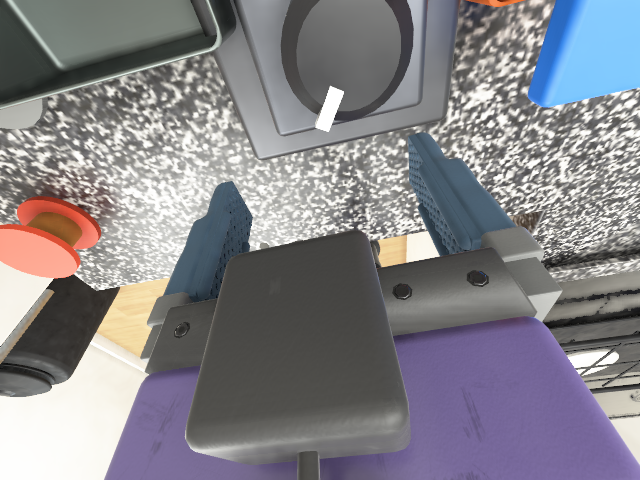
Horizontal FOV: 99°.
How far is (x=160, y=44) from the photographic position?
240 millimetres

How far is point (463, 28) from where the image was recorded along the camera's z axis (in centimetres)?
24.7

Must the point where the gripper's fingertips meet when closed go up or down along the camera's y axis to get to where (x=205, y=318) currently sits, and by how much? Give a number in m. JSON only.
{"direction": "down", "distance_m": 0.056}

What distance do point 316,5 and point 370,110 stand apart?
5.7cm

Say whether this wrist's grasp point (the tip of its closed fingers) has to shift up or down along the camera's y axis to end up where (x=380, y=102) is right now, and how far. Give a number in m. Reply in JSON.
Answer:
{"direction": "up", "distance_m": 0.045}

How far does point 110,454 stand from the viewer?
8.113 ft

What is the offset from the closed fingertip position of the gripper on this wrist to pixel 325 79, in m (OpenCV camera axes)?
(0.002, -0.050, -0.011)

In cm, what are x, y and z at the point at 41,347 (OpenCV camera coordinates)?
(-140.9, 54.4, 139.1)

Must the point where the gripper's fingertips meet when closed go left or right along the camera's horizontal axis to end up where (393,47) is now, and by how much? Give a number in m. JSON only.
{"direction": "right", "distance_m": 0.035}

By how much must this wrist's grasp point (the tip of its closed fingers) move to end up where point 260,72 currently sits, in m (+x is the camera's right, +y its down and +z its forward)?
(-0.043, -0.085, 0.040)

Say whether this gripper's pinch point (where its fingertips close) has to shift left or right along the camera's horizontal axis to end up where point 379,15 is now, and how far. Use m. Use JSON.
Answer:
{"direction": "right", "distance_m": 0.026}

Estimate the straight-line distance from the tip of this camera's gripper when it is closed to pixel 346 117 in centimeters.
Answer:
4.2

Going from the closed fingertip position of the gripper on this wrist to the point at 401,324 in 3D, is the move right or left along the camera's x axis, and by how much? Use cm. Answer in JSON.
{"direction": "right", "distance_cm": 1.7}

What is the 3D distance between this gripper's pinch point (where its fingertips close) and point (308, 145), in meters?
0.142

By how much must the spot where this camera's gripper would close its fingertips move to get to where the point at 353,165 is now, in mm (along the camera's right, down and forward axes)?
(40, -58, 185)

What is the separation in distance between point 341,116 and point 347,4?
1.98 inches

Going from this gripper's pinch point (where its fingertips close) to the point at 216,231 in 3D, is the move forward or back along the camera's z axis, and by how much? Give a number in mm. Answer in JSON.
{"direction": "back", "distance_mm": 32}

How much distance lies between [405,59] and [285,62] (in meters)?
0.062

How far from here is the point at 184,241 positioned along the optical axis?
41.6cm

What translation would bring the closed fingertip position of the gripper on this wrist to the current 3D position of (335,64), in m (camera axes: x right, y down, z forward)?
(0.007, -0.055, -0.016)
